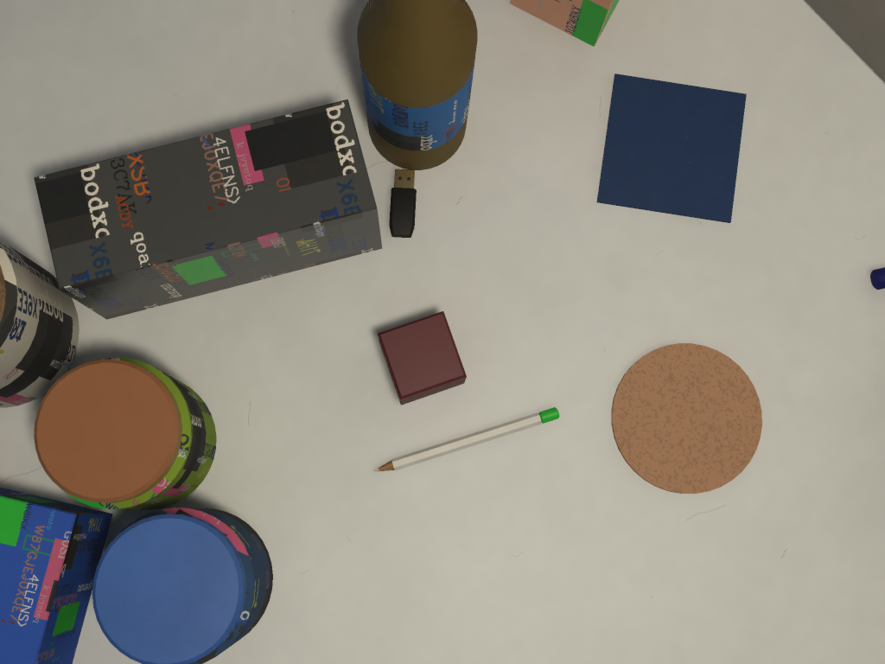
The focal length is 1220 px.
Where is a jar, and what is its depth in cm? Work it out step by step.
Location: (124, 436)
Edge pixels: (124, 358), (124, 508)
Span in the image = 508 - 358 = 150 px
Physical span ~ 7.7 cm
Depth = focal length * physical span / span in the image = 1220 * 7.7 / 150 = 62.6 cm
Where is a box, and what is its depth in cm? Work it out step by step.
Location: (210, 212)
Edge pixels: (51, 253), (367, 174)
Span in the image = sqrt((367 - 51)**2 + (253 - 174)**2) = 326 px
Physical span ~ 16.8 cm
Depth = focal length * physical span / span in the image = 1220 * 16.8 / 326 = 62.9 cm
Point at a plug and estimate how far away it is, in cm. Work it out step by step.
Location: (403, 204)
Edge pixels: (401, 237), (405, 170)
Span in the image = sqrt((405 - 401)**2 + (237 - 170)**2) = 67 px
Physical span ~ 4.1 cm
Depth = focal length * physical span / span in the image = 1220 * 4.1 / 67 = 74.7 cm
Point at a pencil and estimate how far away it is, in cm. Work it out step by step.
Location: (470, 440)
Edge pixels: (374, 471), (558, 412)
Span in the image = sqrt((558 - 374)**2 + (471 - 412)**2) = 193 px
Physical span ~ 11.2 cm
Depth = focal length * physical span / span in the image = 1220 * 11.2 / 193 = 70.8 cm
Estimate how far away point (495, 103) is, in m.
0.744
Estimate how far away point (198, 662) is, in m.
0.608
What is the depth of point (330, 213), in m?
0.631
